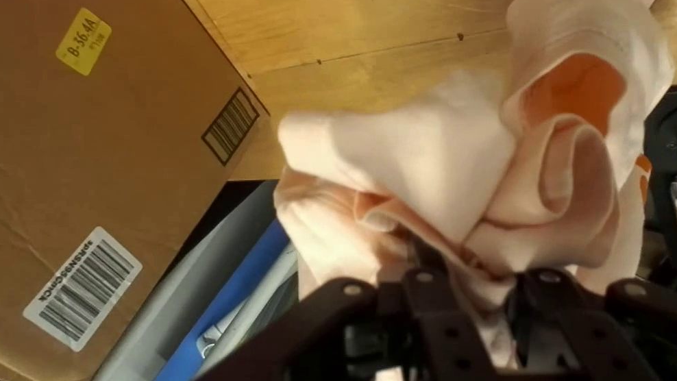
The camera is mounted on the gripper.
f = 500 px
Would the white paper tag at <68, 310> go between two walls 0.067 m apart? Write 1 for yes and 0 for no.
1
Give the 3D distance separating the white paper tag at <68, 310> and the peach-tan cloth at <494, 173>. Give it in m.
Around 0.35 m, point to point.
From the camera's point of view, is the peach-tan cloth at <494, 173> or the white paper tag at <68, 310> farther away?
The white paper tag is farther.
